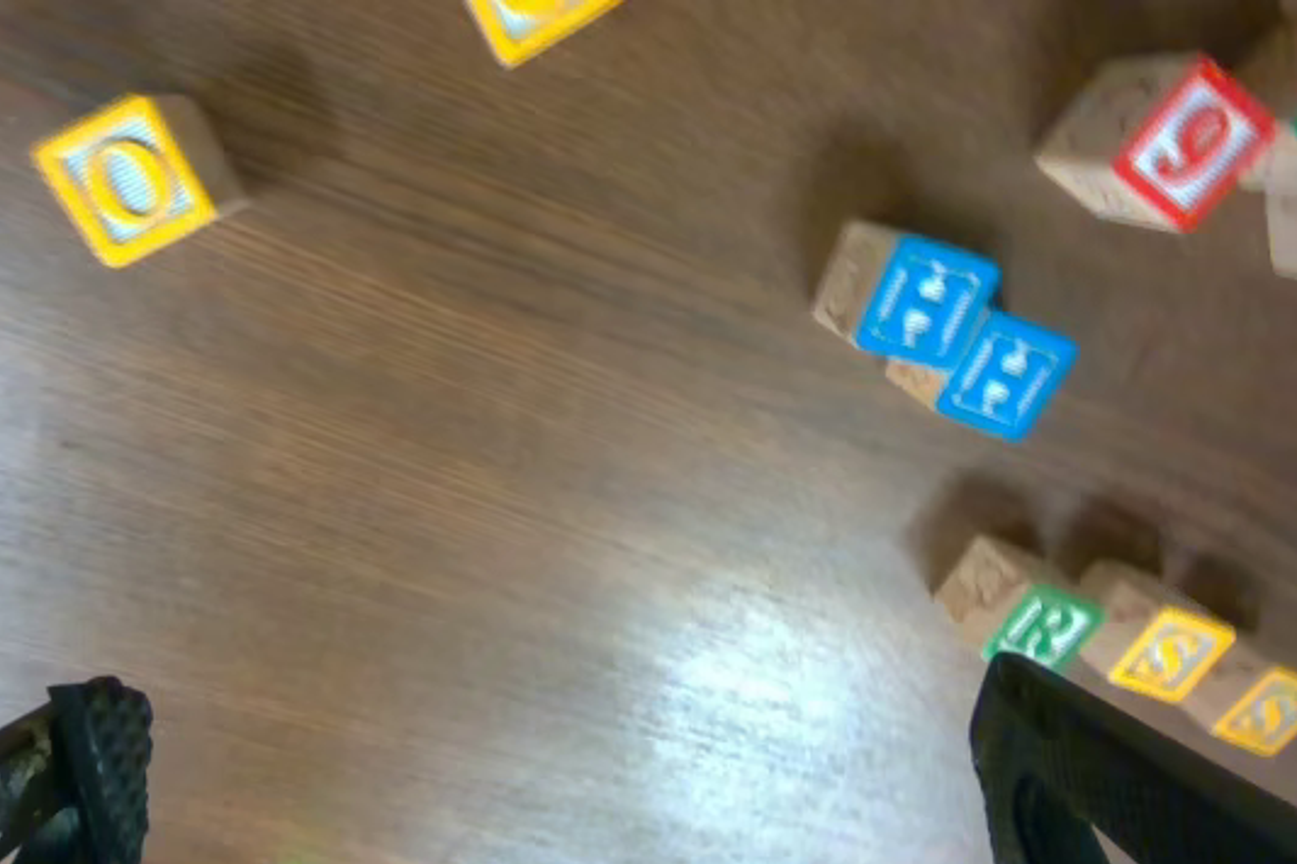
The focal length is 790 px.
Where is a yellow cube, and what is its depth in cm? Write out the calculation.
Location: (132, 166)
Edge pixels: (69, 212), (213, 135)
Size in the image = sqrt((213 - 69)**2 + (212 - 135)**2) = 163 px
Real size ~ 3.9 cm
Distance = focal length * real size / size in the image = 790 * 3.9 / 163 = 18.9 cm
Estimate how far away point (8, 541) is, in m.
0.25
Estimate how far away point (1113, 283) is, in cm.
23.8
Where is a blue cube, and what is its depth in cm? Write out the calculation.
Location: (938, 283)
Edge pixels: (902, 360), (954, 250)
Size in the image = sqrt((954 - 902)**2 + (360 - 250)**2) = 122 px
Real size ~ 3.0 cm
Distance = focal length * real size / size in the image = 790 * 3.0 / 122 = 19.4 cm
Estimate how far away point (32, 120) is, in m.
0.20
